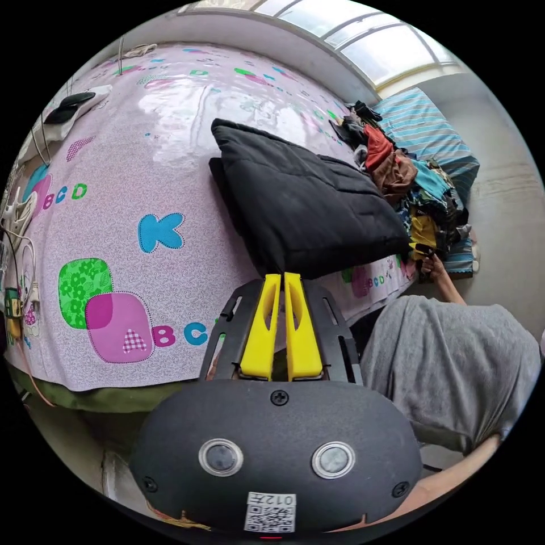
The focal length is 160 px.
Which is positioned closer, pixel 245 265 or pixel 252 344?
pixel 252 344

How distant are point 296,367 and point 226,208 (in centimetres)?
30.1

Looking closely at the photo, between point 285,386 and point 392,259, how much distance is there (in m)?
0.952

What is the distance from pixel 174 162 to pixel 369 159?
0.913m

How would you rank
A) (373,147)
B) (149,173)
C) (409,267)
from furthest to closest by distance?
(409,267)
(373,147)
(149,173)

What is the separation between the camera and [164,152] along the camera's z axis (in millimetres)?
222

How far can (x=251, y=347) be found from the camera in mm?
71

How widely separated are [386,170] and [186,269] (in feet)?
3.382

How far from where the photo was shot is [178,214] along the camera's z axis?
239 millimetres

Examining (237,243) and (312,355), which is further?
(237,243)

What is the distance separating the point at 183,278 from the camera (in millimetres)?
237

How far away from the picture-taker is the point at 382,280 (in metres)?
0.607

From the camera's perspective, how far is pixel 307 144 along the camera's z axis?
46.0 cm

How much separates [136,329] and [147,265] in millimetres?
104

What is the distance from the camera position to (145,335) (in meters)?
0.193

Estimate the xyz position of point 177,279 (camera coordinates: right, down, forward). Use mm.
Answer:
(-156, 5, 232)

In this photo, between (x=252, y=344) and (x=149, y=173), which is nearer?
(x=252, y=344)

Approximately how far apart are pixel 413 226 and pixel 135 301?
1.270 metres

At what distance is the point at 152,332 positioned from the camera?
0.657ft

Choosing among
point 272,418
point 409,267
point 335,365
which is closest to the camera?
point 272,418

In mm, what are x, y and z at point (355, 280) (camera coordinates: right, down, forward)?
(267, 15, 482)

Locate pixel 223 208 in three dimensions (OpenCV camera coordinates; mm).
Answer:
(-97, -131, 284)

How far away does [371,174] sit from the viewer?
0.662 meters
